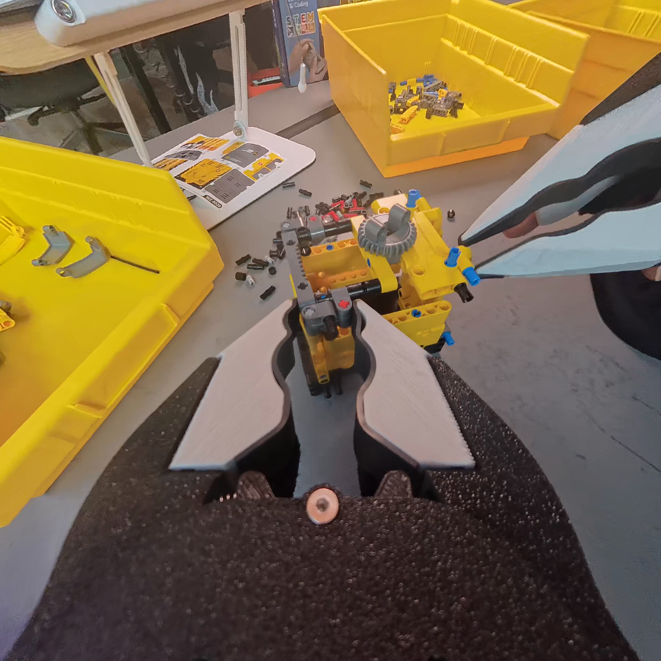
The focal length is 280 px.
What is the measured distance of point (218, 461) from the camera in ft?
0.208

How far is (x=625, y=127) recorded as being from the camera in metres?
0.113

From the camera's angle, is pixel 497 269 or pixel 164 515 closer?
pixel 164 515

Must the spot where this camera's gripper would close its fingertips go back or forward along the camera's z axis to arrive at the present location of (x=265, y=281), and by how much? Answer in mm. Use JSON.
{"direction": "forward", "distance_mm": 113}

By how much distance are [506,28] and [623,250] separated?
43.5 cm

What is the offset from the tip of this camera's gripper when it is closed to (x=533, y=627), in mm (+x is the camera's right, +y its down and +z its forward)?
(29, 56, -114)

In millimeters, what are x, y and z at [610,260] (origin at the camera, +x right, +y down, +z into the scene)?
(114, -29, 112)

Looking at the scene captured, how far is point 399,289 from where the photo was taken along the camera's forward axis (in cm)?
15.7

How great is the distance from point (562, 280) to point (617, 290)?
3.6 cm

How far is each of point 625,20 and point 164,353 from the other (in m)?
0.738

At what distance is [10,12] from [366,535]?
0.334m

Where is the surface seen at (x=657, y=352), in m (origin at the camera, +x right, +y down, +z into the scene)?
(0.234, 0.015, 0.199)

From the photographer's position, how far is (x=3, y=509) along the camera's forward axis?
0.142 meters

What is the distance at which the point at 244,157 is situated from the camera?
0.367m

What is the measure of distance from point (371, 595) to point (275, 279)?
0.249 metres

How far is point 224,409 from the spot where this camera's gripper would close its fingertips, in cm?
9.0

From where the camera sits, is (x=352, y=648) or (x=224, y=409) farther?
(x=224, y=409)

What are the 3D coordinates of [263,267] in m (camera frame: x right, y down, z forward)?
(-0.066, -0.062, 0.271)

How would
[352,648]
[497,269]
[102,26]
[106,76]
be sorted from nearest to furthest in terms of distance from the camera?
[352,648] < [497,269] < [102,26] < [106,76]

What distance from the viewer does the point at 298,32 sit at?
46.3 cm

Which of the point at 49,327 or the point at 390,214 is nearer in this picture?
the point at 390,214

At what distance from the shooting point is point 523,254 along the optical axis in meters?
0.124

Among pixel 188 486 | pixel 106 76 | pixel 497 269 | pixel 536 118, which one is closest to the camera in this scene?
pixel 188 486

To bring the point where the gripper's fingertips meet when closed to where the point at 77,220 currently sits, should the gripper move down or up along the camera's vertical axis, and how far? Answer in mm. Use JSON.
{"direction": "up", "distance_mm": 93}

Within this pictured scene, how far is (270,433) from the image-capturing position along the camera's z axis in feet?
0.227

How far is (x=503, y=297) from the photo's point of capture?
0.240 metres

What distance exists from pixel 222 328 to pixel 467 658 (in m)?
0.236
